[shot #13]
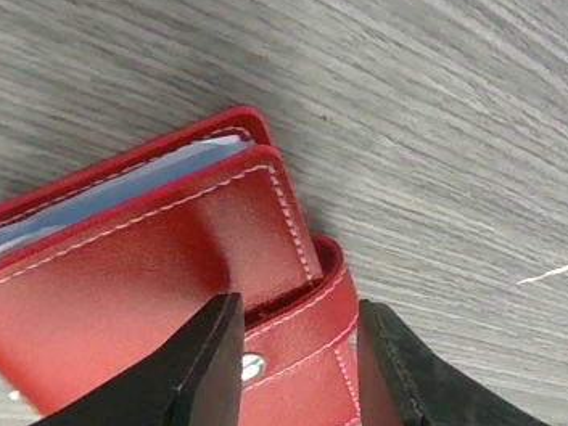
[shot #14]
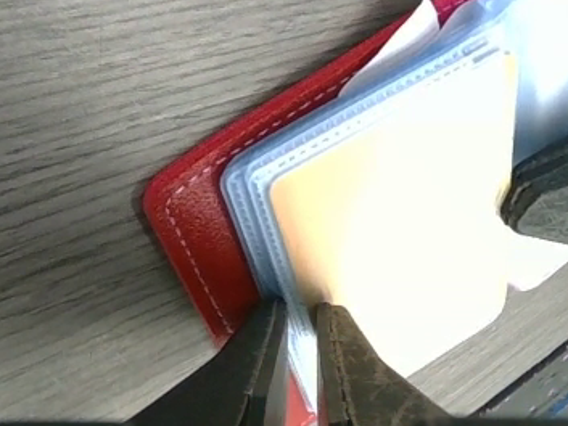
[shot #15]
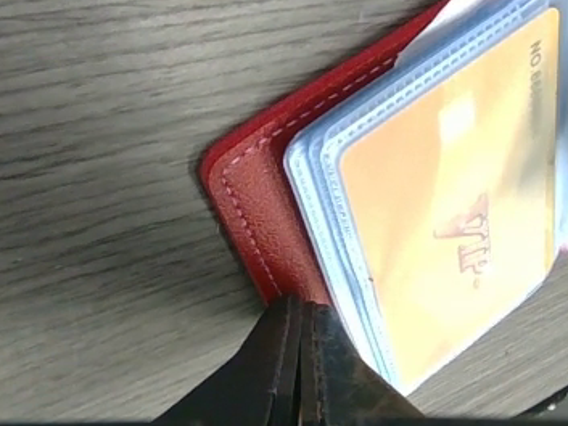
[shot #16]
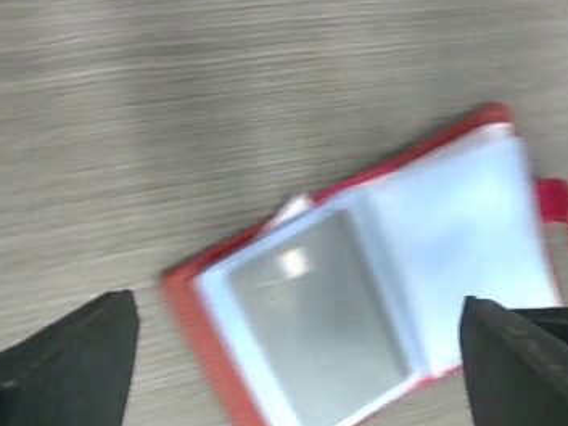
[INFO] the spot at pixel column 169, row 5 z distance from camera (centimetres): 23.8
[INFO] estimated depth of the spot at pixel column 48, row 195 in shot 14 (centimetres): 10.4
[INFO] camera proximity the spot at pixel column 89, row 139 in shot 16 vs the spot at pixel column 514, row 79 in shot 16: spot at pixel column 89, row 139 in shot 16
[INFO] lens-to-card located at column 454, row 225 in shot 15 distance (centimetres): 15.4
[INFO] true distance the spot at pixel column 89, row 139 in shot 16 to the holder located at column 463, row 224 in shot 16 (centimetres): 15.1
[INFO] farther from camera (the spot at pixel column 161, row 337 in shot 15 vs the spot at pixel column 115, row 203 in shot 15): spot at pixel column 161, row 337 in shot 15
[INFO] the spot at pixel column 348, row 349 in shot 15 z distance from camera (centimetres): 10.9
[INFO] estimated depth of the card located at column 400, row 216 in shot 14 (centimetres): 14.6
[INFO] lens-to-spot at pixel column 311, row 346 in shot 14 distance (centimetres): 15.4
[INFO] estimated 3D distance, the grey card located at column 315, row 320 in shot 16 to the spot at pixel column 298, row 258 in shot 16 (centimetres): 2.8
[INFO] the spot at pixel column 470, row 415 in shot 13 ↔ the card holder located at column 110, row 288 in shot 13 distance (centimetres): 8.5
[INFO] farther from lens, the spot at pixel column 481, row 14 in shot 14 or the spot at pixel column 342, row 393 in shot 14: spot at pixel column 481, row 14 in shot 14
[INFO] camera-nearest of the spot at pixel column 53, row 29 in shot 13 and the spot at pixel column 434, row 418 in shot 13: spot at pixel column 434, row 418 in shot 13
